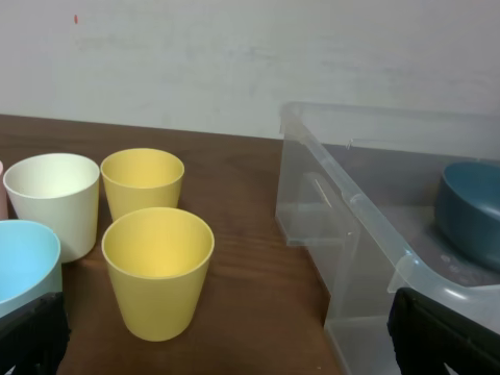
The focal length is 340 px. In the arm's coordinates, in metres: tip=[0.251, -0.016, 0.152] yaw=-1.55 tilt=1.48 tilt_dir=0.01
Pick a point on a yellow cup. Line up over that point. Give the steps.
Yellow cup: at (156, 265)
Where the gripper would land: below the image
Gap right in the image: about -0.037 m
Gap up in the image: about 0.142 m
Image right, in the arm's axes = (cos(yaw), sin(yaw)) = (cos(-1.55), sin(-1.55)) = (0.021, -1.000)
Image up, in the arm's axes = (-sin(yaw), cos(yaw)) = (1.000, 0.021)
Move = gap right * image right + gap up * image up = -0.037 * (0.021, -1.000) + 0.142 * (1.000, 0.021) = (0.141, 0.040) m
Target = tip + move = (0.251, -0.016) + (0.141, 0.040) = (0.392, 0.024) m
Length of the move = sqrt(0.141^2 + 0.040^2) = 0.147 m
Already lined up (within 0.02 m)? 0.147 >= 0.02, so no
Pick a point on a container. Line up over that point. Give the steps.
Container: at (356, 218)
Where the gripper would land: below the image
Gap right in the image: about 0.097 m
Gap up in the image: about 0.119 m
Image right, in the arm's axes = (cos(yaw), sin(yaw)) = (cos(-1.55), sin(-1.55)) = (0.021, -1.000)
Image up, in the arm's axes = (-sin(yaw), cos(yaw)) = (1.000, 0.021)
Move = gap right * image right + gap up * image up = 0.097 * (0.021, -1.000) + 0.119 * (1.000, 0.021) = (0.121, -0.095) m
Target = tip + move = (0.251, -0.016) + (0.121, -0.095) = (0.372, -0.111) m
Length of the move = sqrt(0.121^2 + (-0.095)^2) = 0.154 m
Already lined up (within 0.02 m)? 0.154 >= 0.02, so no
